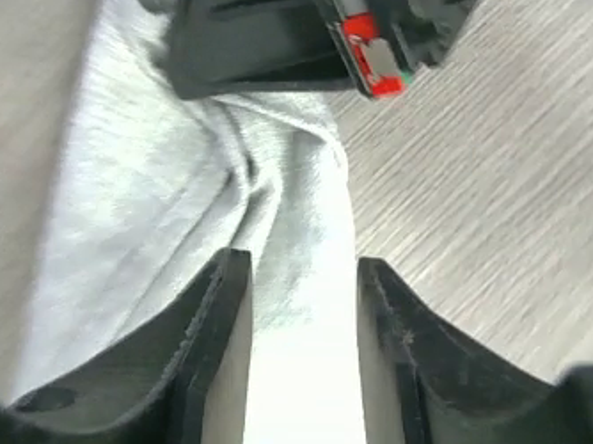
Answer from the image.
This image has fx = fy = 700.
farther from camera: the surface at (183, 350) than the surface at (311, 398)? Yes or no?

no

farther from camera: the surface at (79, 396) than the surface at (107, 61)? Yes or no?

no

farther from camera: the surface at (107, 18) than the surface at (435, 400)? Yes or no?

yes

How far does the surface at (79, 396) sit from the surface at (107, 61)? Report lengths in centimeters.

17.0 cm

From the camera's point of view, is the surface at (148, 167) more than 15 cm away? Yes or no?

yes

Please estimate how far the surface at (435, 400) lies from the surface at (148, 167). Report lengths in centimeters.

17.7 cm

